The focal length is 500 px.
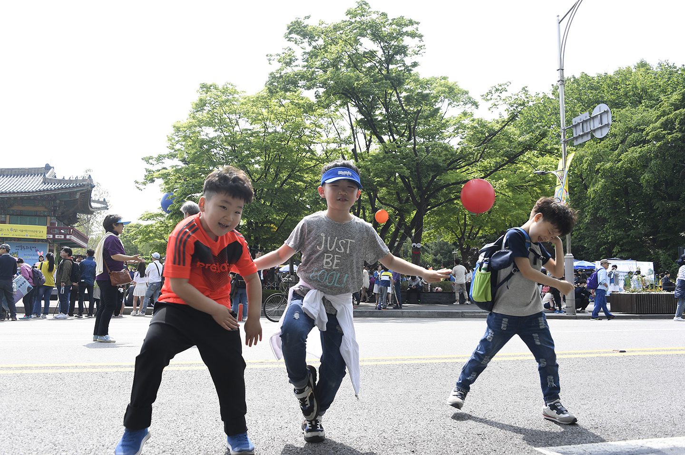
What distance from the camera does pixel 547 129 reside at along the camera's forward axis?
67.6 feet

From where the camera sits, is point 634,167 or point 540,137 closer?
point 540,137

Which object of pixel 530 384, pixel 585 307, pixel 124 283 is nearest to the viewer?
pixel 530 384

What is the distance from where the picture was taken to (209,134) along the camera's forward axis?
20719 millimetres

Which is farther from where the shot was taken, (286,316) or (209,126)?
(209,126)

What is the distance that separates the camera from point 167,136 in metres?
23.6

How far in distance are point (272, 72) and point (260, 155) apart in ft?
12.5

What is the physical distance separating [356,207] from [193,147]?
8254mm

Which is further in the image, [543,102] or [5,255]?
[543,102]

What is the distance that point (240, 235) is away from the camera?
9.27 ft

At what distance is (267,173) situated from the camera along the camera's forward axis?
20.9 meters

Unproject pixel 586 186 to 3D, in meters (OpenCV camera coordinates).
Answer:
(17.04, -2.87, 34.59)

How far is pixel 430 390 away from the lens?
163 inches

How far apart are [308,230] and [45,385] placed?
278cm

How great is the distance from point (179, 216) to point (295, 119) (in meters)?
6.39

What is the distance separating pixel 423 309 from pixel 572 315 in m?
4.84

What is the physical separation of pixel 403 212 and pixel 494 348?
62.8 ft

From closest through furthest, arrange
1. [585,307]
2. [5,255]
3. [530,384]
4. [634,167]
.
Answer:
[530,384] → [5,255] → [585,307] → [634,167]

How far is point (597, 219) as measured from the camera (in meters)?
35.9

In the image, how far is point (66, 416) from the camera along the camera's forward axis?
3.26m

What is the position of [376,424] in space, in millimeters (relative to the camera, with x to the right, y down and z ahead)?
(223, 1270, 3201)

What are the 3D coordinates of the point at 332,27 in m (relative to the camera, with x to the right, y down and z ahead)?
(-0.42, -8.54, 21.23)

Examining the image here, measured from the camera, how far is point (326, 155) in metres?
23.3
